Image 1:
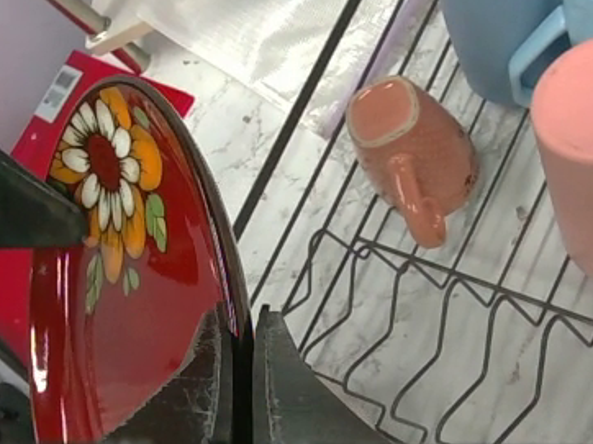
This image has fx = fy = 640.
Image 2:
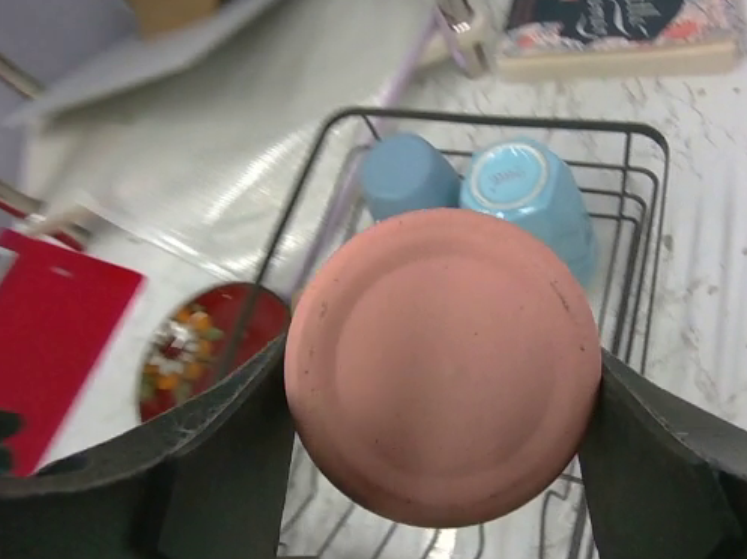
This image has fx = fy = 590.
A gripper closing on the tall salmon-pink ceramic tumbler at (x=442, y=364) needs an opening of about 6.0cm.
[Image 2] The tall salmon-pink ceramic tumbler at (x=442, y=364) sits 11.1cm from the camera.
